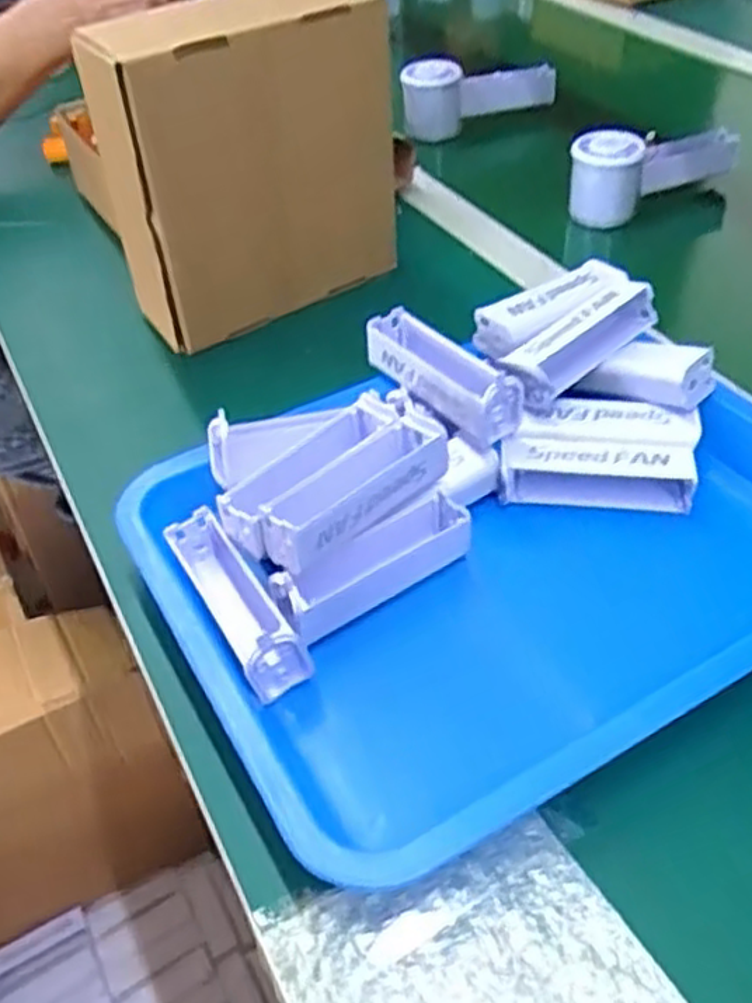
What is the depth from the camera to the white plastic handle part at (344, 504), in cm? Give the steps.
Edge pixels: (265, 551), (444, 432)
Physical span parallel to the image plane ≈ 10.2 cm
Span in pixels = √((444 - 265)² + (551 - 432)²) = 215 px
Focal length ≈ 900 px
Distance = focal length × physical span / span in pixels = 900 × 10.2 / 215 = 42.7 cm
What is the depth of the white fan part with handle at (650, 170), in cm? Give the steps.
Edge pixels: (569, 156), (737, 155)
Physical span parallel to the image plane ≈ 14.0 cm
Span in pixels = √((737 - 569)² + (156 - 155)²) = 168 px
Distance = focal length × physical span / span in pixels = 900 × 14.0 / 168 = 75.0 cm
